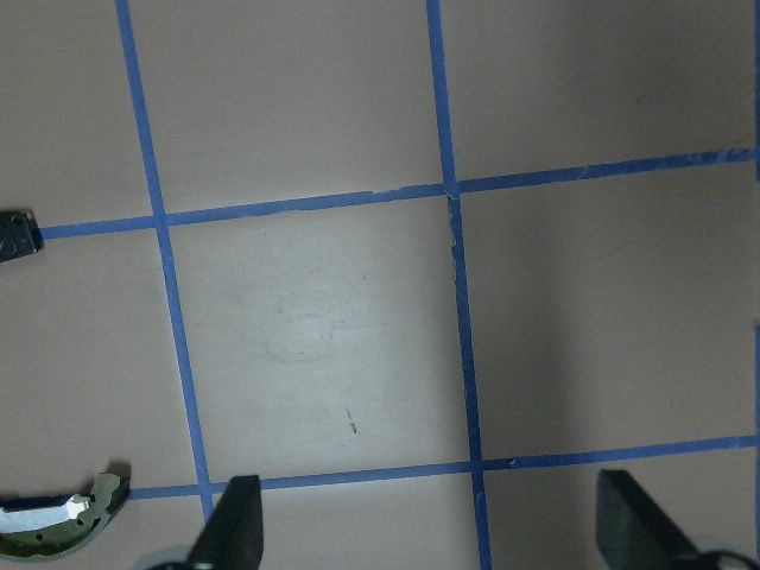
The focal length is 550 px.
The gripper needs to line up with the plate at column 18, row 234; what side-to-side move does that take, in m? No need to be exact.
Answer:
0.31 meters left
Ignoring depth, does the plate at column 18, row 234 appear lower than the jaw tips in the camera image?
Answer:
no
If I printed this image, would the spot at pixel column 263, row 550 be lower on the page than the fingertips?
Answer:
yes
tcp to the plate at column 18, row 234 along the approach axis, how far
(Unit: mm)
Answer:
296 millimeters
